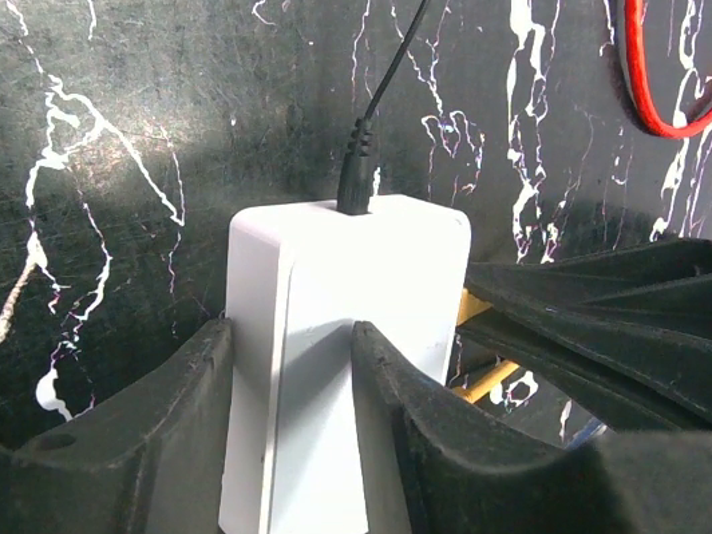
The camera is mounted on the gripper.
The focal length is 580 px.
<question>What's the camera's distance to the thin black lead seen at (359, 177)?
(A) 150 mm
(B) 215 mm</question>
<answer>(A)</answer>
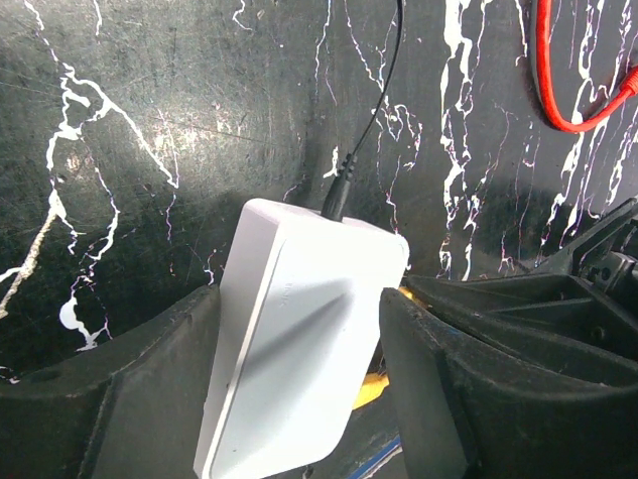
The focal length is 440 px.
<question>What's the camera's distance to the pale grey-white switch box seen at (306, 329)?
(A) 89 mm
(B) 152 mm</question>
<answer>(B)</answer>
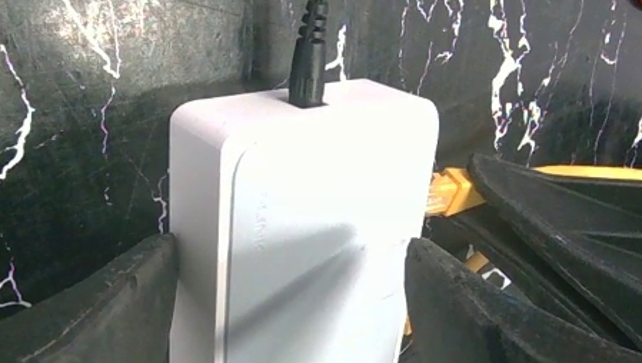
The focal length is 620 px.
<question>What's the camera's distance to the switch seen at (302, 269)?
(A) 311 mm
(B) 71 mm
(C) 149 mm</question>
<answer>(C)</answer>
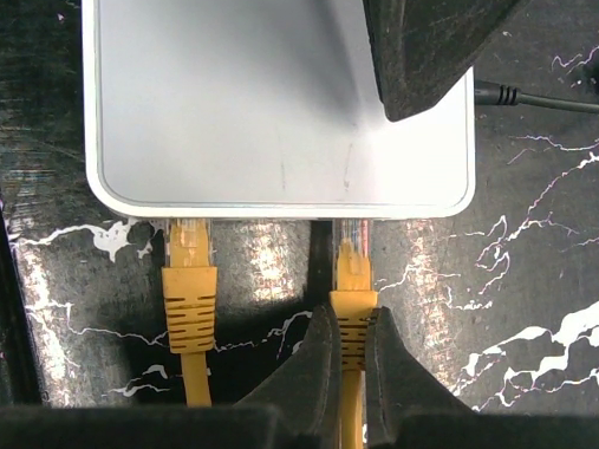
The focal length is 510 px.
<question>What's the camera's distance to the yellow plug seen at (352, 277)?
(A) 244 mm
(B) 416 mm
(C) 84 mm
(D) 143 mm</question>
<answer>(D)</answer>
